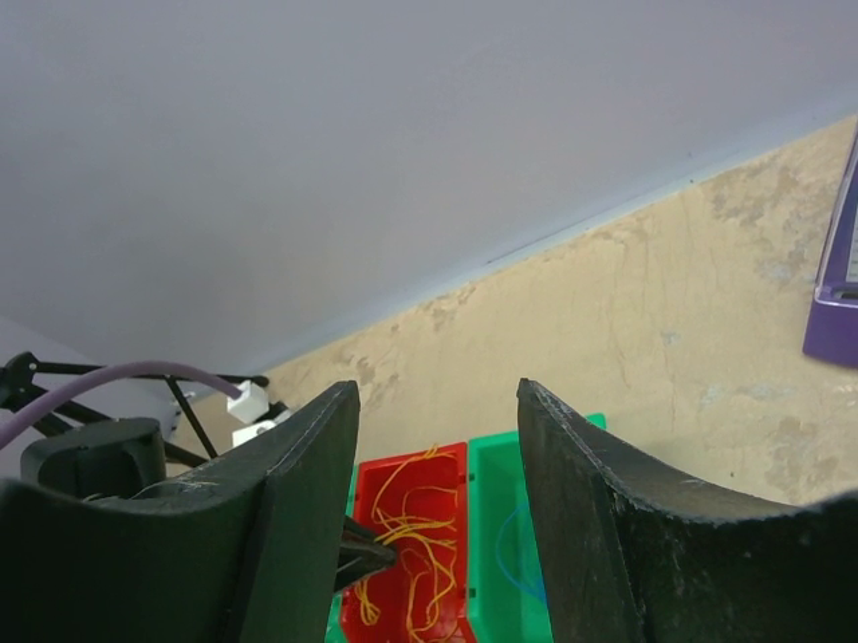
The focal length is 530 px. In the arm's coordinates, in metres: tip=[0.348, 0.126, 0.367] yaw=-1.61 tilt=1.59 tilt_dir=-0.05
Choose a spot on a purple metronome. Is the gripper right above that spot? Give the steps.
Purple metronome: at (833, 322)
Spot straight below the gripper: (702, 628)
Gap right in the picture ~ 0.158 m
Gap up in the picture ~ 0.172 m
Picture right, in the arm's axes = (cos(yaw), sin(yaw)) = (cos(-1.61), sin(-1.61)) = (-0.039, -0.999)
Picture up, in the arm's axes = (-sin(yaw), cos(yaw)) = (0.999, -0.039)
Move = gap right * picture right + gap up * picture up = 0.158 * (-0.039, -0.999) + 0.172 * (0.999, -0.039) = (0.166, -0.165) m
Goal = tip + move = (0.348, 0.126) + (0.166, -0.165) = (0.514, -0.039) m
Length of the move = sqrt(0.166**2 + (-0.165)**2) = 0.234 m
Lined up (within 0.02 m)? 0.234 >= 0.02, so no
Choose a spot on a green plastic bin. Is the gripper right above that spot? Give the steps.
Green plastic bin: at (504, 615)
Spot straight below the gripper: (702, 628)
Gap right in the picture ~ -0.135 m
Gap up in the picture ~ 0.018 m
Picture right, in the arm's axes = (cos(yaw), sin(yaw)) = (cos(-1.61), sin(-1.61)) = (-0.039, -0.999)
Picture up, in the arm's axes = (-sin(yaw), cos(yaw)) = (0.999, -0.039)
Move = gap right * picture right + gap up * picture up = -0.135 * (-0.039, -0.999) + 0.018 * (0.999, -0.039) = (0.023, 0.134) m
Goal = tip + move = (0.348, 0.126) + (0.023, 0.134) = (0.371, 0.260) m
Length of the move = sqrt(0.023**2 + 0.134**2) = 0.136 m
Lined up (within 0.02 m)? 0.136 >= 0.02, so no
